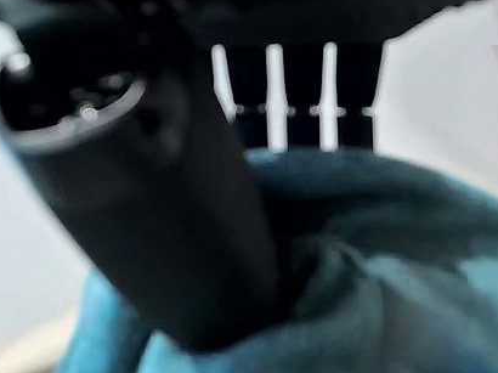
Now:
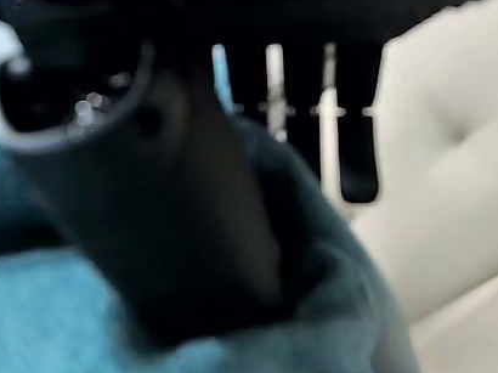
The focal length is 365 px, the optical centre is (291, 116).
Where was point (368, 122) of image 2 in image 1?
on the gripper
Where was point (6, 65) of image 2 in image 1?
on the gripper
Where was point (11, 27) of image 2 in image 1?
on the gripper
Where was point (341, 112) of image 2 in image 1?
on the gripper
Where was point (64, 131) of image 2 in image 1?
on the gripper
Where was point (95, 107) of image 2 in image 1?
on the gripper
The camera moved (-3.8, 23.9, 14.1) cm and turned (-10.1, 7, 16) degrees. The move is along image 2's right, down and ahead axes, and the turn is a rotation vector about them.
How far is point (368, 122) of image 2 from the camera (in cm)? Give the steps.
Same point in image 1: it moves with the camera, so can't triangulate
Depth by eye ≈ 13.7 cm
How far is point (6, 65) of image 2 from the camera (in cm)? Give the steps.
Same point in image 1: it moves with the camera, so can't triangulate
Depth by eye ≈ 5.3 cm
